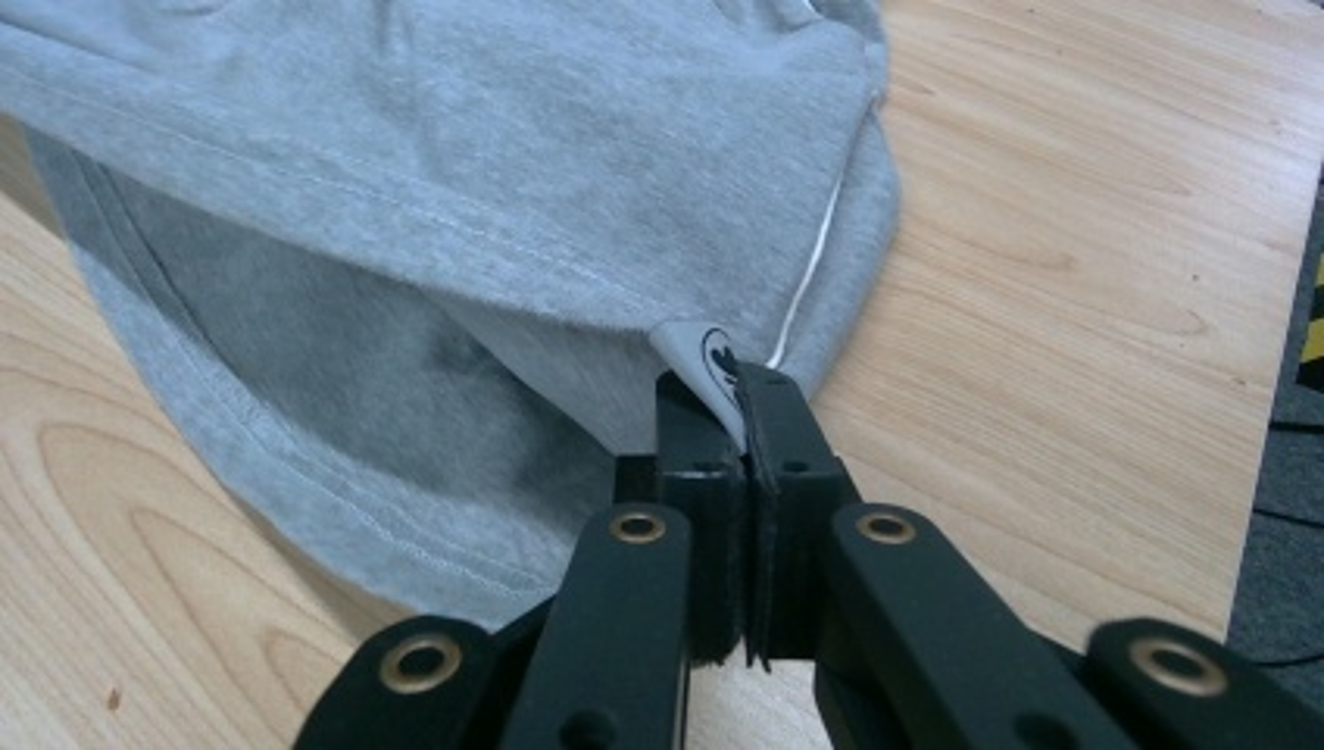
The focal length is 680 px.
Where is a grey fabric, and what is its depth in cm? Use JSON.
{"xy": [526, 164], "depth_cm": 21.3}
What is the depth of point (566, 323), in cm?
12.5
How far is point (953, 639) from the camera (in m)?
0.055
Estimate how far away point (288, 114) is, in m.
0.221
